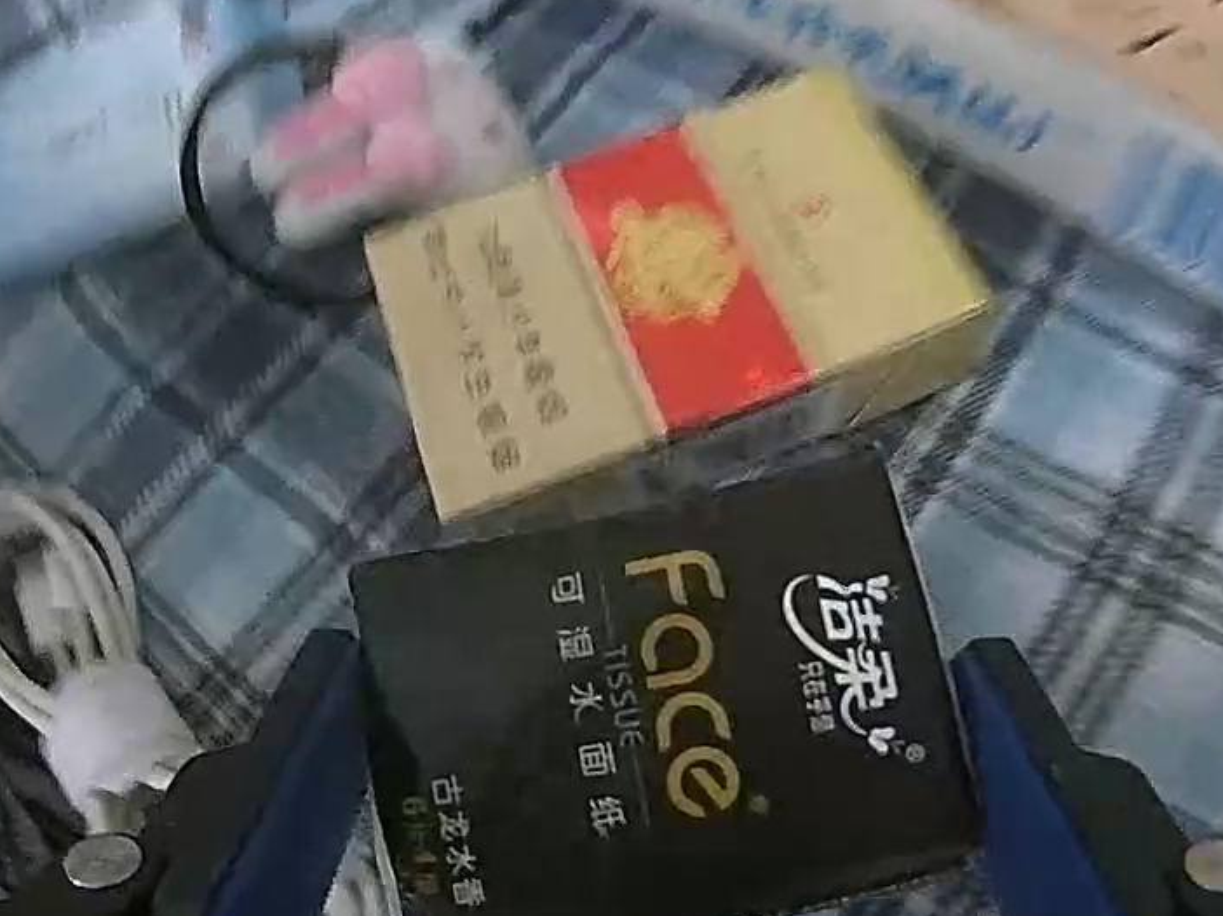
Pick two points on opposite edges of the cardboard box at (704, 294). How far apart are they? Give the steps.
True size ~ 8.9 cm
Edge pixels: (406, 400), (938, 212)
Size in pixels = sqrt((938 - 406)**2 + (400 - 212)**2) = 564 px
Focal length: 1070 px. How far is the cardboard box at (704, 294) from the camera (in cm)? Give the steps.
Distance = focal length * true size / size in pixels = 1070 * 8.9 / 564 = 16.9 cm
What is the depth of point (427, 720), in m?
0.108
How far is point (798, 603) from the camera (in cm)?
11.0
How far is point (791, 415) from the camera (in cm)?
16.1
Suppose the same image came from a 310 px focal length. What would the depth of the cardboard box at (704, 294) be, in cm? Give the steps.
Distance = focal length * true size / size in pixels = 310 * 8.9 / 564 = 4.9 cm
